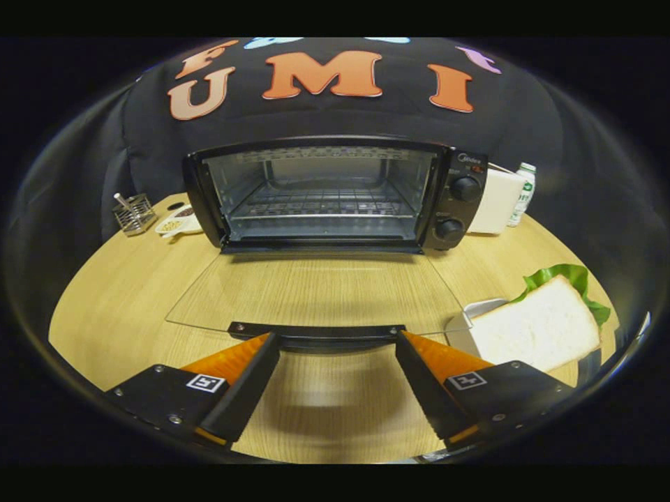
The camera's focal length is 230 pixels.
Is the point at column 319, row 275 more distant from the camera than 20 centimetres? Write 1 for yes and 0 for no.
1

